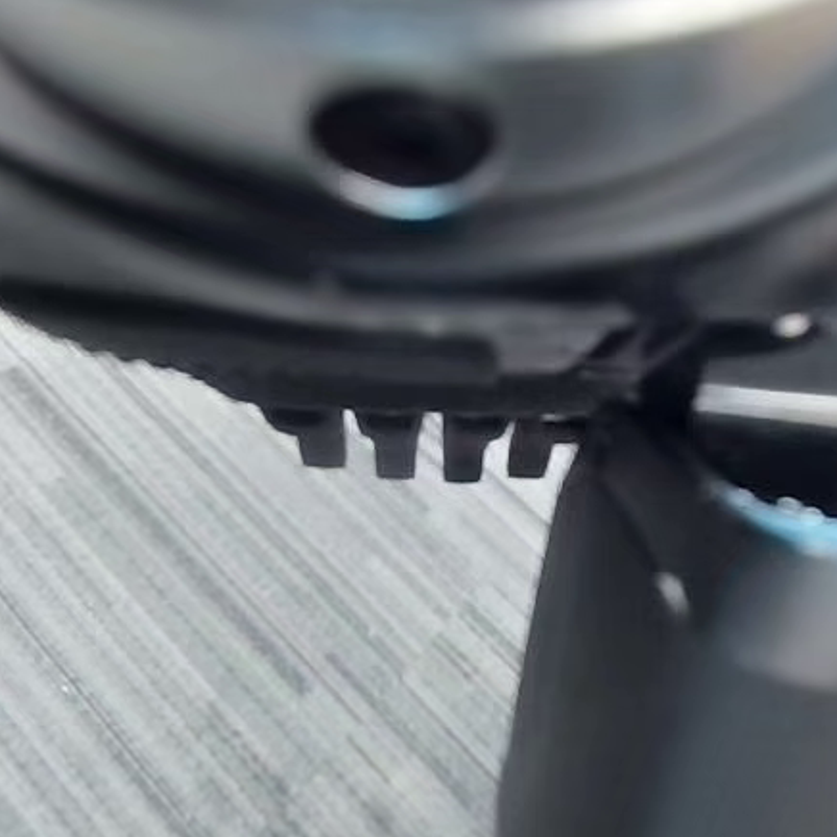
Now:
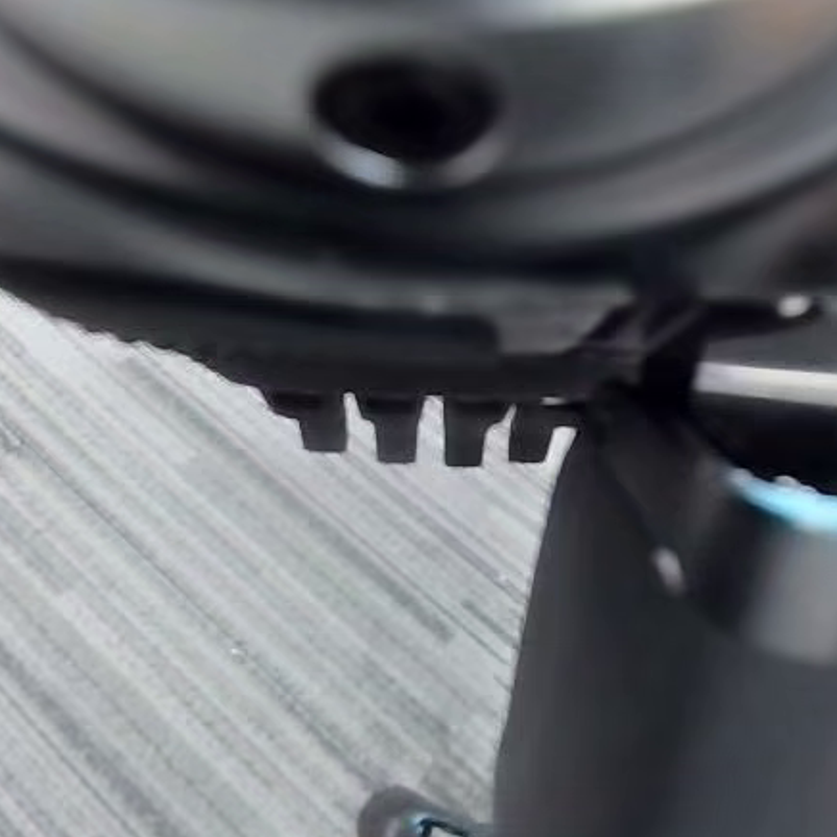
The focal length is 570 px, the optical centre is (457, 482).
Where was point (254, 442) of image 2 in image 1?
[131, 468]
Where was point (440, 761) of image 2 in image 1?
[273, 824]
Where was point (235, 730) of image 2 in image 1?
[51, 776]
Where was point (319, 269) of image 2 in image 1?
moved
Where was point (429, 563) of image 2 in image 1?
[296, 611]
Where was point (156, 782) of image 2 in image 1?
out of view
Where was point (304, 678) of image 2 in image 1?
[139, 724]
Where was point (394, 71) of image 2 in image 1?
on the gripper
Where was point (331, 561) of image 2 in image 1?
[191, 600]
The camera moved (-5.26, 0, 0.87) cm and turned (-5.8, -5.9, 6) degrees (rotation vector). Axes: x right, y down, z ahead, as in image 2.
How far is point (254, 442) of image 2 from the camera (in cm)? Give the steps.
Same point in image 1: (131, 468)
Lens distortion: small
Corrected for the turn = (131, 468) rotated by (5.8, 5.9, -6) degrees = (201, 442)
Disparity in x = 201 - 254 = -53 px
Pixels from centre = 201 - 457 = -256 px
Depth = (focal length * move right - pixels from centre * move ahead) / disparity = (570 * (-5.26) - (-256) * 0.87) / (-53) = (-2998.2 - (-222.72)) / (-53) = -2775.48 / (-53) = 52.4 cm
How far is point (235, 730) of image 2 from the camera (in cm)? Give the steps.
Same point in image 1: (51, 776)
Lens distortion: small
Corrected for the turn = (51, 776) rotated by (5.8, 5.9, -6) degrees = (175, 725)
Disparity in x = 175 - 235 = -60 px
Pixels from centre = 175 - 457 = -282 px
Depth = (focal length * move right - pixels from centre * move ahead) / disparity = (570 * (-5.26) - (-282) * 0.87) / (-60) = (-2998.2 - (-245.34)) / (-60) = -2752.86 / (-60) = 45.9 cm
